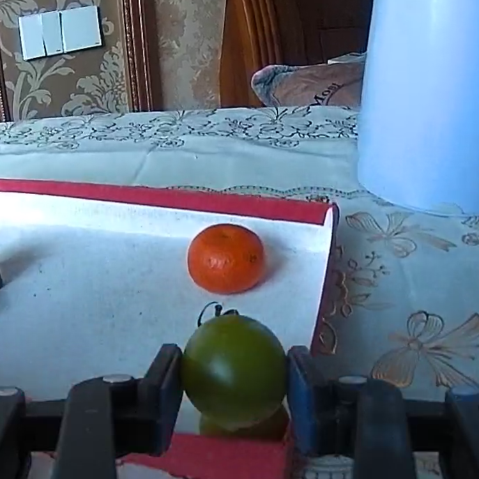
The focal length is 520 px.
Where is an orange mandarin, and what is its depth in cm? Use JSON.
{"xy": [226, 258], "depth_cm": 28.4}
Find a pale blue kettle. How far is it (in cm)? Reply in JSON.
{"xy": [452, 67], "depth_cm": 34.7}
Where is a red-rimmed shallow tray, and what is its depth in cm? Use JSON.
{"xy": [229, 458], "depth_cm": 17.1}
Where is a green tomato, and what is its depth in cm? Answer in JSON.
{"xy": [234, 372], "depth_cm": 12.9}
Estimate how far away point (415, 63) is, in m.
0.36
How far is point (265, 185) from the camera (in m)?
0.44
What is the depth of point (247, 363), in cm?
13.0
